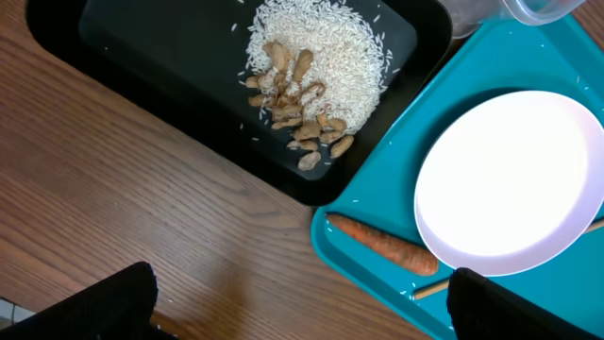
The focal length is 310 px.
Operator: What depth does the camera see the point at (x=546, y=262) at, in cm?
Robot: About 34.0 centimetres.
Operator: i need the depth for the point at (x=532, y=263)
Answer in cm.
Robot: About 32.8 centimetres.
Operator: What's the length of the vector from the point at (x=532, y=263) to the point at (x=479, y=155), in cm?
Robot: About 14.2 centimetres.
